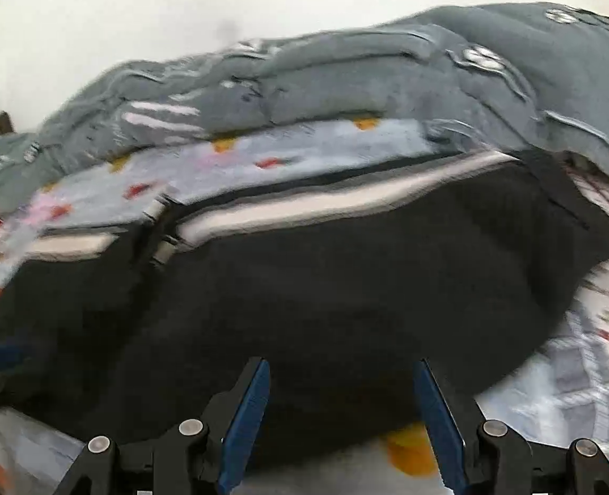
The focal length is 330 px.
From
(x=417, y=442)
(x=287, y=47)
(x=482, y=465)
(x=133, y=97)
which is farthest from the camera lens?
(x=133, y=97)

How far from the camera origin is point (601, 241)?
0.161 m

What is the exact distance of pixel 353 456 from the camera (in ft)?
0.434

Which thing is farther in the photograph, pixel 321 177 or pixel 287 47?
pixel 287 47

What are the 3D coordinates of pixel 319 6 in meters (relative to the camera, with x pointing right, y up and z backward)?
(0.014, 0.580, -0.624)

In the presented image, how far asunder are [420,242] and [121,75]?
683mm

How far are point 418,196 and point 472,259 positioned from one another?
0.090 m

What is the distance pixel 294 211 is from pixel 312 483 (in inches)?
8.90

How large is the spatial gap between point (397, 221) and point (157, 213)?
0.222 m

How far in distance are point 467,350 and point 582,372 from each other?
8.3 centimetres

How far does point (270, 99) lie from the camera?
1.576 ft

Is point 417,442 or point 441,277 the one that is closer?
point 417,442

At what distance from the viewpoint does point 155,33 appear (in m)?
0.682

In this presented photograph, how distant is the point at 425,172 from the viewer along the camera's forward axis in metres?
0.283

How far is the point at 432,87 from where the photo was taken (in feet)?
1.403

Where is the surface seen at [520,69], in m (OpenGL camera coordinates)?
(0.328, 0.300, -0.379)

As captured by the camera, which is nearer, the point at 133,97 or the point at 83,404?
the point at 83,404

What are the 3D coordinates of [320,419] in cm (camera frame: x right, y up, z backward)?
(0.6, -7.9, -13.6)

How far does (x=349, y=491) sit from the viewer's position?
0.393 ft

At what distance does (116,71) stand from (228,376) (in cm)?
72.6

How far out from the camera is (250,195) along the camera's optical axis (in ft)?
1.095

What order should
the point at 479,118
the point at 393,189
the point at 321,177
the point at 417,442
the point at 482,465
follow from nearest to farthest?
the point at 482,465 → the point at 417,442 → the point at 393,189 → the point at 321,177 → the point at 479,118

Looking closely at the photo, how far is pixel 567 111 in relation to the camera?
30.1 cm
